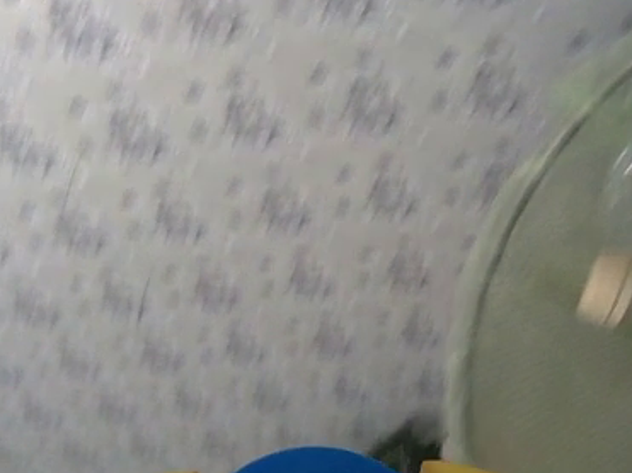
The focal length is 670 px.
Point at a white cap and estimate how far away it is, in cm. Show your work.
Position in the image: (615, 274)
Endpoints: (596, 323), (622, 256)
Span in the image = √((622 - 596)² + (323 - 256)²) = 72 px
Physical span ≈ 3.2 cm
Distance from the camera = focal length × physical span / span in the image = 670 × 3.2 / 72 = 29.8 cm
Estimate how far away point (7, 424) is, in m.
0.762
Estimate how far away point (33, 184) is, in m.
0.524
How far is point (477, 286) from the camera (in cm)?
30.3
